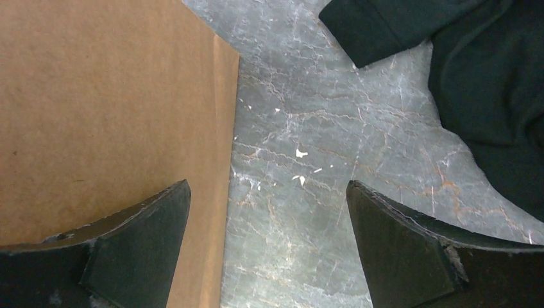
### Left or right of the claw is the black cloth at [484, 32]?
right

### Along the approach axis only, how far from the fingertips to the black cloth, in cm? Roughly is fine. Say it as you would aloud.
eleven centimetres

